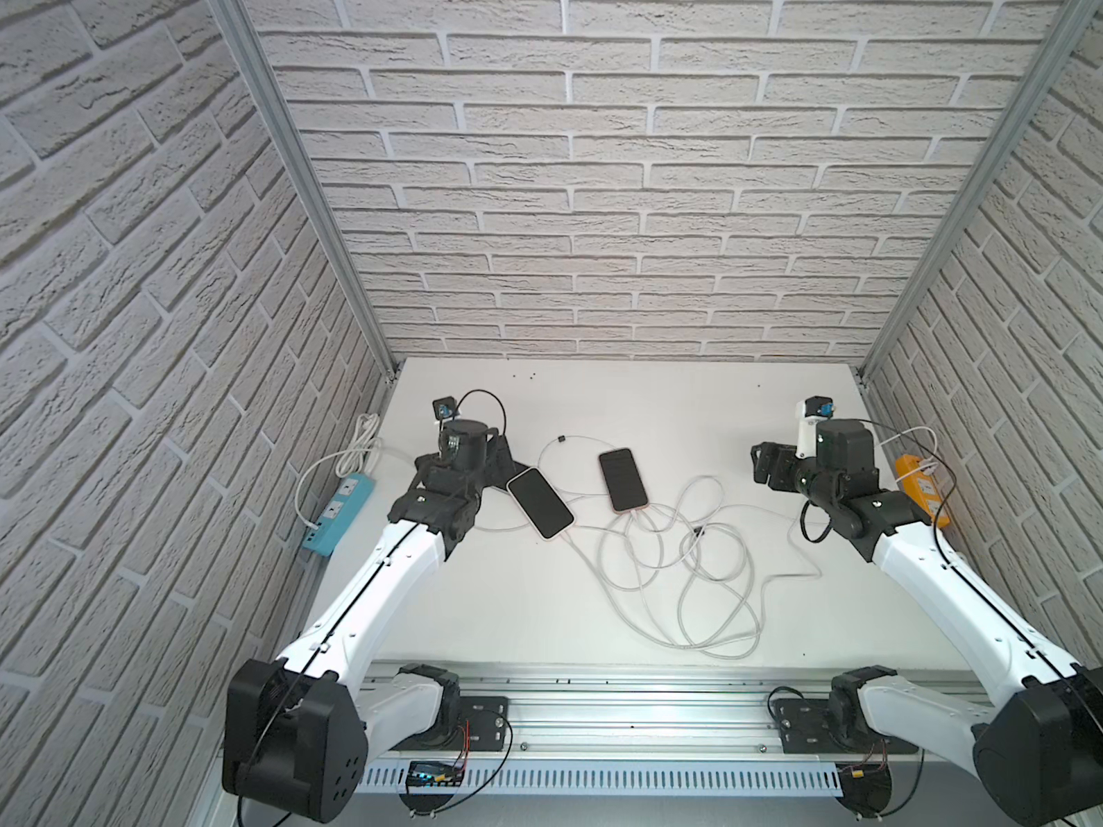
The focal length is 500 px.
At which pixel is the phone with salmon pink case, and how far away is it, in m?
(626, 490), 0.991 m
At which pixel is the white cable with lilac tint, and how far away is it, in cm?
(560, 438), 109.0 cm
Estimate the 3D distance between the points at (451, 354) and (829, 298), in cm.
89.0
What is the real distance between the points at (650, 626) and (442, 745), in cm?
35.2
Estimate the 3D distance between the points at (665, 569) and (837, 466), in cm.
39.5
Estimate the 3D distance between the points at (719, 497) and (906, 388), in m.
0.527
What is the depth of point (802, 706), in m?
0.766
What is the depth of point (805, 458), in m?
0.731
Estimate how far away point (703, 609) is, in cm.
86.7
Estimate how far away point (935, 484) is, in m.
1.022
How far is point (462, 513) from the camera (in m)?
0.592
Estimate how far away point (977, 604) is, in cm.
46.8
